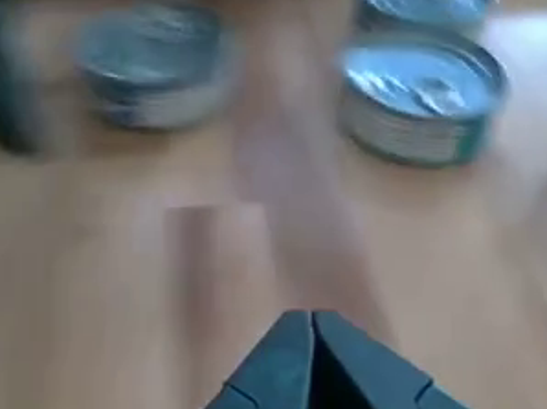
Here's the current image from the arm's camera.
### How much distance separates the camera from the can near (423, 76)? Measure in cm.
31.5

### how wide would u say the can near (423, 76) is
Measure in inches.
3.2

